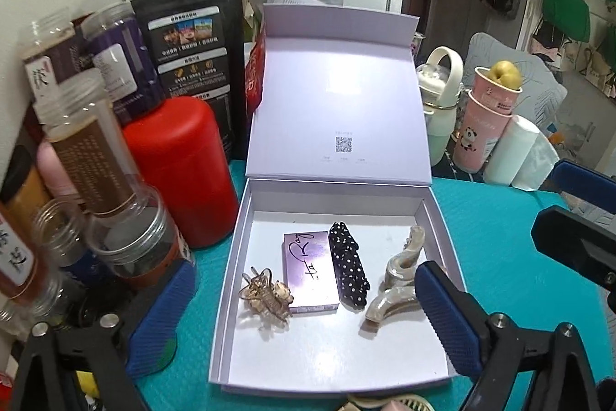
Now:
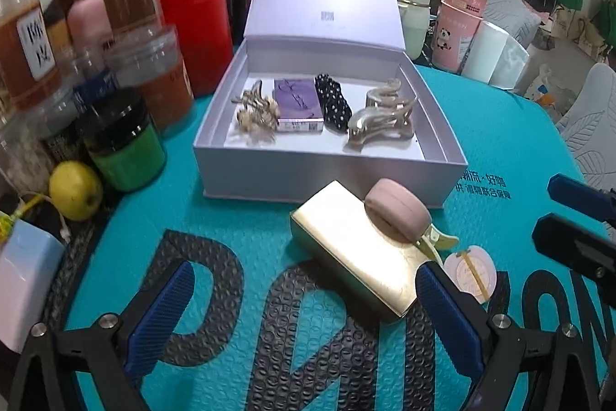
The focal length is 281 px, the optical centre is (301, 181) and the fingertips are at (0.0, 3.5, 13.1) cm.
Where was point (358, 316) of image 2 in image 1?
out of view
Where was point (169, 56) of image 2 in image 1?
[160, 244]
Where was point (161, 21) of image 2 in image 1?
[141, 186]
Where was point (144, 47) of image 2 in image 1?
[128, 246]
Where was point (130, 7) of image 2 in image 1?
[100, 194]
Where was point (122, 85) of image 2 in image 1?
[113, 273]
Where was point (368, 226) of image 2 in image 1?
out of view
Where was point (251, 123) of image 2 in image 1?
[261, 307]
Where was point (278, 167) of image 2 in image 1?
[292, 383]
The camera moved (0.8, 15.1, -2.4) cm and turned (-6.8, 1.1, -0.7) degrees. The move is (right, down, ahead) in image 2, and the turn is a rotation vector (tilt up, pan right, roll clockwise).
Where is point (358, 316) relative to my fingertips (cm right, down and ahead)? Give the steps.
Same point in image 1: out of view, so can't triangulate
Depth ≈ 18.0 cm
Right of the camera ≈ 4.1 cm
Down from the camera ≈ 9.5 cm
Offset = (right, down, depth) - fingertips = (4.1, 9.5, 18.0) - (0.0, 3.5, 13.1) = (4.1, 6.0, 4.9) cm
Between the fingers? no
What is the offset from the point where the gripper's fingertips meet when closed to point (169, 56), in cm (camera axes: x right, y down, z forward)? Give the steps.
Same point in image 1: (160, 244)
Lens distortion: too large to triangulate
Depth ≈ 23.9 cm
Right of the camera ≈ -13.2 cm
Down from the camera ≈ -12.5 cm
Offset = (right, down, depth) - fingertips = (-13.2, -12.5, 23.9) - (0.0, 3.5, 13.1) = (-13.2, -16.0, 10.8) cm
Between the fingers? no
